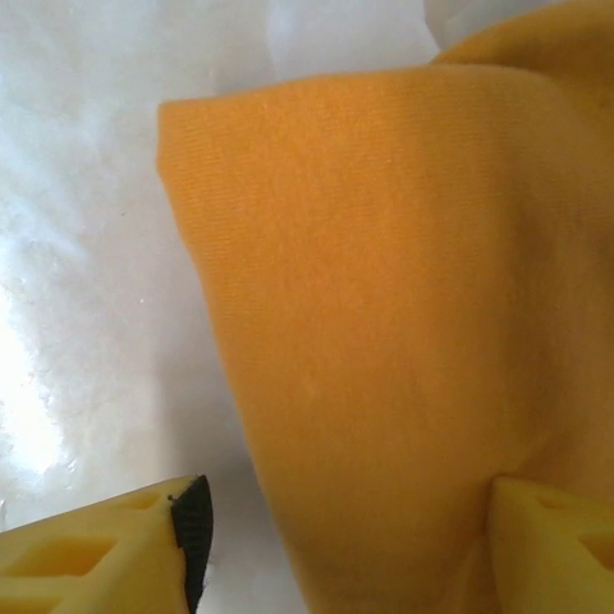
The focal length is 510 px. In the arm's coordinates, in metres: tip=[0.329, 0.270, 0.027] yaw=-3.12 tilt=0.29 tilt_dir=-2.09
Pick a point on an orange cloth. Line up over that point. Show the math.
Orange cloth: at (475, 261)
Going straight down, the gripper lands at: (348, 502)
Offset right in the image: about 0.022 m
Offset up in the image: about 0.044 m
Image right, in the arm's axes = (cos(yaw), sin(yaw)) = (cos(-3.12), sin(-3.12)) = (-1.000, -0.022)
Image up, in the arm's axes = (-sin(yaw), cos(yaw)) = (0.022, -1.000)
Move = offset right * image right + offset up * image up = 0.022 * (-1.000, -0.022) + 0.044 * (0.022, -1.000) = (-0.021, -0.044) m
New position = tip + move = (0.329, 0.270) + (-0.021, -0.044) = (0.308, 0.226) m
Distance to move = sqrt((-0.021)^2 + (-0.044)^2) = 0.049 m
Lined up before moving (within 0.02 m)? 0.049 >= 0.02, so no
